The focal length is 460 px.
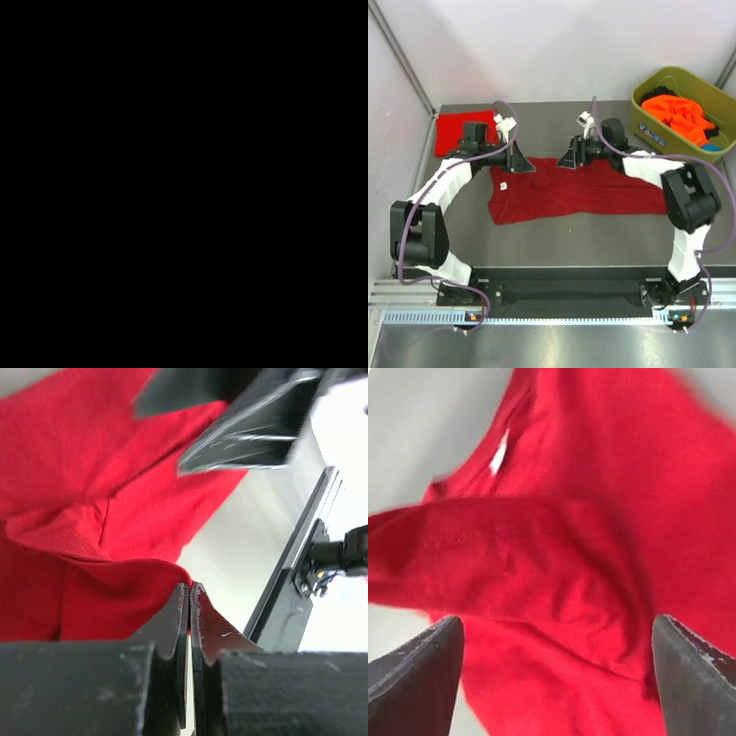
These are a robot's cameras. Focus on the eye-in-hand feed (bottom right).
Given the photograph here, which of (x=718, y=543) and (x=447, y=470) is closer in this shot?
(x=718, y=543)

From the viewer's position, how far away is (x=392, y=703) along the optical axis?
0.088m

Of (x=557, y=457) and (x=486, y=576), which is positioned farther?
(x=557, y=457)

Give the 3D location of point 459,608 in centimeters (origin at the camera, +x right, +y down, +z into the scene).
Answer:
(-4.5, 2.8, 22.5)

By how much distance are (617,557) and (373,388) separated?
0.438 meters

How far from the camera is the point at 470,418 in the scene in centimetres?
40.9

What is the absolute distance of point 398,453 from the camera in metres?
0.481

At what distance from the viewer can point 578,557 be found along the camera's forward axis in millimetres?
253

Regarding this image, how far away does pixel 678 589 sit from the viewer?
23.7cm

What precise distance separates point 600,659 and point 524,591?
2.33 inches

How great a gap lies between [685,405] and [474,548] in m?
0.143

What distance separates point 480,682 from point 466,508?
5.93 inches

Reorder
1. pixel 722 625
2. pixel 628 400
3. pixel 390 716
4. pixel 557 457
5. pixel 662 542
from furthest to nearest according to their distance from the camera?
1. pixel 557 457
2. pixel 628 400
3. pixel 662 542
4. pixel 722 625
5. pixel 390 716

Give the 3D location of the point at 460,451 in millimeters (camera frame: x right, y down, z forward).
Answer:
(-80, -89, 409)

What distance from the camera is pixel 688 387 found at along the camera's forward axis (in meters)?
0.259

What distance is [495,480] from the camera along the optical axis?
1.183 feet

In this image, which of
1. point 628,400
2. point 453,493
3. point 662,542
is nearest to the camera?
point 662,542

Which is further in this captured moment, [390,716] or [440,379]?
[440,379]

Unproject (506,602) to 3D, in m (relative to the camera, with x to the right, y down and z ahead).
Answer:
(-0.023, 0.027, 0.239)

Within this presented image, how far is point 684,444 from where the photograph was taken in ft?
0.829

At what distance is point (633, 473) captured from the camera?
0.271 metres

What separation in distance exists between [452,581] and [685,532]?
0.404 ft

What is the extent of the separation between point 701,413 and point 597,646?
141mm
